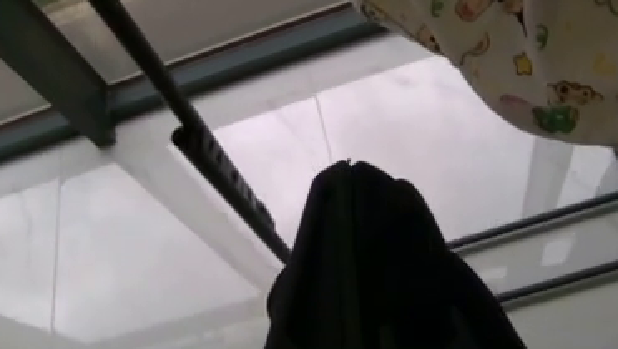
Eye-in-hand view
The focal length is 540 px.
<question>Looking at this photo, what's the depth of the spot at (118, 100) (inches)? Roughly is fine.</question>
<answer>63in.</answer>
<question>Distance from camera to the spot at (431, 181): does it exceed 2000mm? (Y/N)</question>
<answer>N.</answer>
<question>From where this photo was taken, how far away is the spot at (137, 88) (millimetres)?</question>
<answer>1590mm.</answer>
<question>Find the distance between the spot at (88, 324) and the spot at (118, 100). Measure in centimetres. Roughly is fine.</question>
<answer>66cm.</answer>
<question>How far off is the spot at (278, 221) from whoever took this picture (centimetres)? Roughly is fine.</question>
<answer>131cm.</answer>
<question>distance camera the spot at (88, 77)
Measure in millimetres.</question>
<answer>1547mm.</answer>
